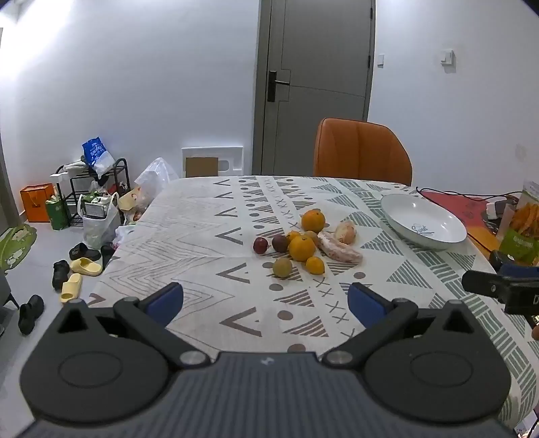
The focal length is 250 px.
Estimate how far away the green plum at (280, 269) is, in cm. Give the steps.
Actual span ≈ 2.7 cm
Opposite edges: (275, 275), (289, 260)
Span in pixels = sqrt((289 - 275)^2 + (275 - 260)^2) = 21 px
Depth = focal length * actual span / span in pixels = 250 * 2.7 / 21 = 32.1 cm
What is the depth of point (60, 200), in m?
1.530
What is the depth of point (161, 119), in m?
1.578
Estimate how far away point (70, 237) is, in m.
1.532
